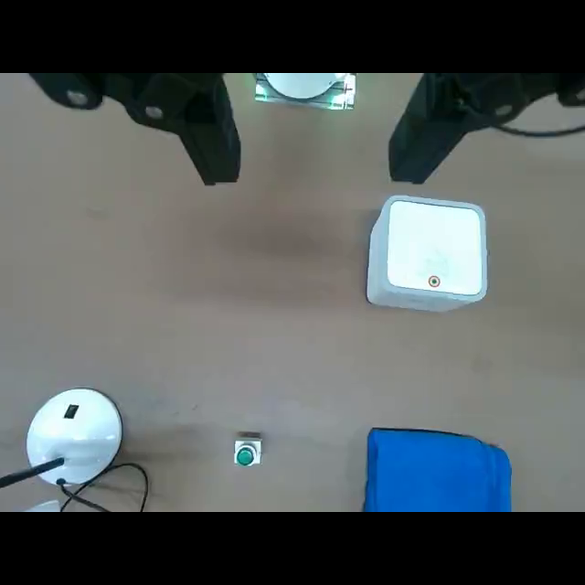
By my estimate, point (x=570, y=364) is 58.0 centimeters from the camera.
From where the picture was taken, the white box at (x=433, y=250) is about 50.2 centimeters away.
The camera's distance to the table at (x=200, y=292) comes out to 60.4 centimeters.
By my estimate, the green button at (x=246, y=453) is 47.5 centimeters from the camera.
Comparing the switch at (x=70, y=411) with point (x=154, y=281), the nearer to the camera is the switch at (x=70, y=411).
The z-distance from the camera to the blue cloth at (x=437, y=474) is 51.1 centimeters.
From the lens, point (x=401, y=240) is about 50.6 centimeters away.
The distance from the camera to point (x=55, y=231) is 62.9 centimeters.
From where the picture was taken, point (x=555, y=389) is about 57.0 centimeters away.
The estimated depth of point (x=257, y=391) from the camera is 56.5 centimeters.
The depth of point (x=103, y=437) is 53.4 centimeters.
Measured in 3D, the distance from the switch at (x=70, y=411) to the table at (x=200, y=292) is 26.3 centimeters.
